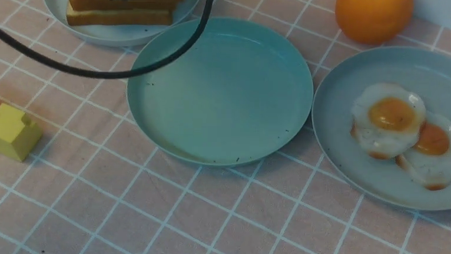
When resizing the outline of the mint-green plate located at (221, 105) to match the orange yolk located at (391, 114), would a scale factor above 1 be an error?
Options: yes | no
yes

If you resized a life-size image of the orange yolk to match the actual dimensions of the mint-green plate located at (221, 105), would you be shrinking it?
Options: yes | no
no

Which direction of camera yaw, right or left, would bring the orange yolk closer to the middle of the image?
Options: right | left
right

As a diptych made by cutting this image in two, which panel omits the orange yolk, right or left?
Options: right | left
left

